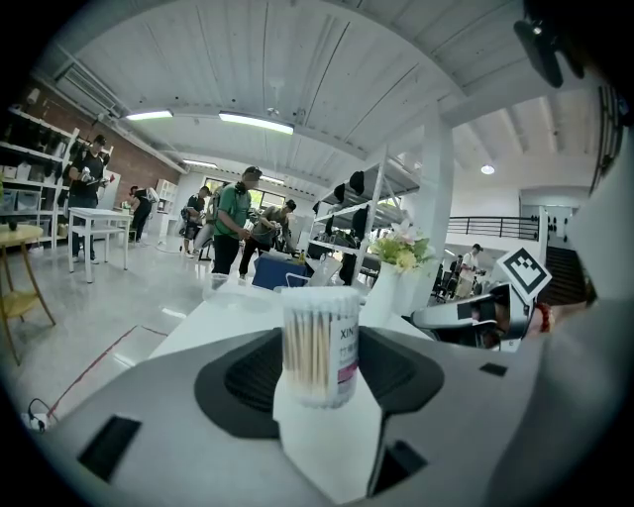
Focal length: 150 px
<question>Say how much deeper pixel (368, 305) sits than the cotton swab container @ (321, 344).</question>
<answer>Roughly 0.39 meters</answer>
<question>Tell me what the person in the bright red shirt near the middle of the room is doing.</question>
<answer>The shirt is green, not red; they're standing looking down.</answer>
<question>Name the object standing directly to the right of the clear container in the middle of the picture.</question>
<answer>A white vase with flowers</answer>
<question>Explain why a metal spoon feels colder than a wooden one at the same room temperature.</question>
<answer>Metal conducts heat away from your hand faster than wood does.</answer>
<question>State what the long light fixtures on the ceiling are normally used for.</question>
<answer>They are used to light up the room.</answer>
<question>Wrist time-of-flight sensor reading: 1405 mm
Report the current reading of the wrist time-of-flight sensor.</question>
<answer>1405 mm</answer>
